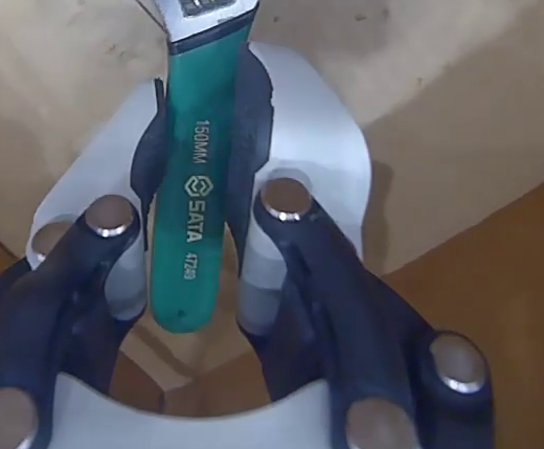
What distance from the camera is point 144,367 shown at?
247mm

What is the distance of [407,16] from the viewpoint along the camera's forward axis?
5.85 inches

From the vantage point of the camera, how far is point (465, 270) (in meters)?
0.201

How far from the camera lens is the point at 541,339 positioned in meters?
0.169

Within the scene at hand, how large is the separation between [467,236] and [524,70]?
70 mm

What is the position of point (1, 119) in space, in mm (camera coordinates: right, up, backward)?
(-97, 34, -166)

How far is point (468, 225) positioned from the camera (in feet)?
0.648

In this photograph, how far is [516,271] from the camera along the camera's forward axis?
0.614ft

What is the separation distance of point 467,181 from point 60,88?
14.5 centimetres

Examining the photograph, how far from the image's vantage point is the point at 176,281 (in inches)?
5.50

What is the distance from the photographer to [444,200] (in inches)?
7.45

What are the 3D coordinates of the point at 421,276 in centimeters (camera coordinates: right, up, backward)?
(5.6, -2.0, -21.1)

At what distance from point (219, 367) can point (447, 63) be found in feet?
0.545

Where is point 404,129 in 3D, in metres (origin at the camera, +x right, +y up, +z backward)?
(0.043, 0.031, -0.172)

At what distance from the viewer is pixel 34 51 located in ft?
0.498
